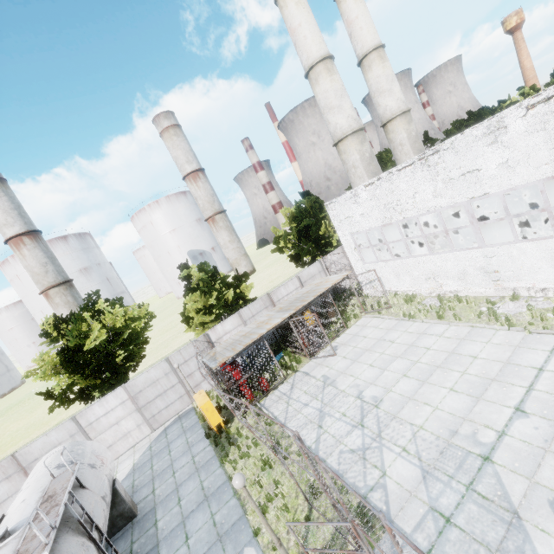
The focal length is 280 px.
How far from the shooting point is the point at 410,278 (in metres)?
17.8

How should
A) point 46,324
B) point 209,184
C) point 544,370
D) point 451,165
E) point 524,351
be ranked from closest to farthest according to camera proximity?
point 544,370 < point 524,351 < point 451,165 < point 46,324 < point 209,184

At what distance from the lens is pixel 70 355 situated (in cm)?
1894

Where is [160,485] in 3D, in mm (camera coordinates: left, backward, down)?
(5444, -12953, 9735)

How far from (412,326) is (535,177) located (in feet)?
27.4

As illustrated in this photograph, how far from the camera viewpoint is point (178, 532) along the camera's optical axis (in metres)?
10.1

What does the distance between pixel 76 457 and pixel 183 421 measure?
23.1 feet

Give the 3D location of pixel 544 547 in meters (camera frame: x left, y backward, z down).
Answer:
(-5.47, -5.65, 5.52)

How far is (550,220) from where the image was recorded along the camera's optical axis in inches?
433

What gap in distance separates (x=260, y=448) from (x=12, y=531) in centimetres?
794

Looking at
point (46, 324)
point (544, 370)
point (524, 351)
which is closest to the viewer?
point (544, 370)

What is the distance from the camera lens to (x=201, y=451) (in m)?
13.8

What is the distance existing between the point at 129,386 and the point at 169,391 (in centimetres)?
248

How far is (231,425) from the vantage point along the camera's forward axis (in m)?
14.7

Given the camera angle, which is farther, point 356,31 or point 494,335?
point 356,31

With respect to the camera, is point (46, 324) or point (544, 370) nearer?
point (544, 370)

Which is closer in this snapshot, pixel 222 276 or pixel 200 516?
pixel 200 516

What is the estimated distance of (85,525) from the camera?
8.04 meters

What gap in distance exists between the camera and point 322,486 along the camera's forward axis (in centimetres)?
623

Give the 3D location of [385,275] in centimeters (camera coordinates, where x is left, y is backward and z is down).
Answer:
(-762, -1944, -9)

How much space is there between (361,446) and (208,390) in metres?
12.8

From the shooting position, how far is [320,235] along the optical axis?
27.5 m

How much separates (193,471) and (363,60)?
113ft
